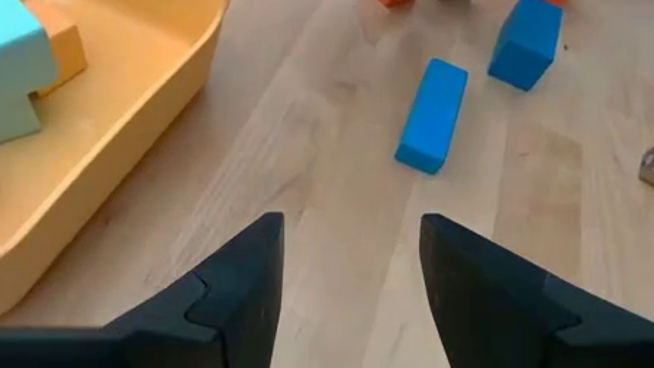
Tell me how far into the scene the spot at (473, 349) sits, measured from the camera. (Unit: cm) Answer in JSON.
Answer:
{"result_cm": 8.3}
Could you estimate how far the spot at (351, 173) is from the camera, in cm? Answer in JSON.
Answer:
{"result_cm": 24.7}
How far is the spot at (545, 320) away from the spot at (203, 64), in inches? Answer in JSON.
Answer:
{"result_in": 7.8}
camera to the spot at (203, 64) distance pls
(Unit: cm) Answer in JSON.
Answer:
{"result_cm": 22.3}
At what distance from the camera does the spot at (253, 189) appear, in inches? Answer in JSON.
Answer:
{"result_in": 9.0}
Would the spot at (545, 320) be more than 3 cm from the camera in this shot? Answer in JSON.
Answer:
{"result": true}
